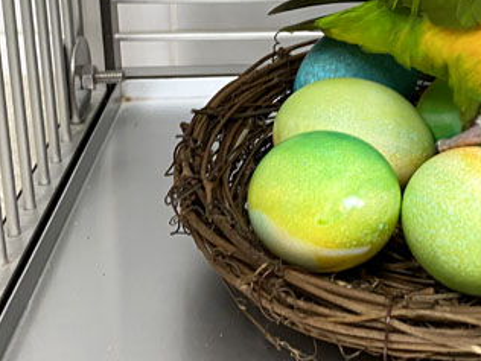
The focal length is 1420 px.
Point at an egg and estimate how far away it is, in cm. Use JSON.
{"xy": [359, 119], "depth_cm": 55.5}
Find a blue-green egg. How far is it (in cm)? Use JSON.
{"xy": [353, 67], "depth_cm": 61.5}
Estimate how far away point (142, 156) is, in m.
0.657
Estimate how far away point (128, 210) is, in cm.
61.1
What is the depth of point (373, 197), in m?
0.512
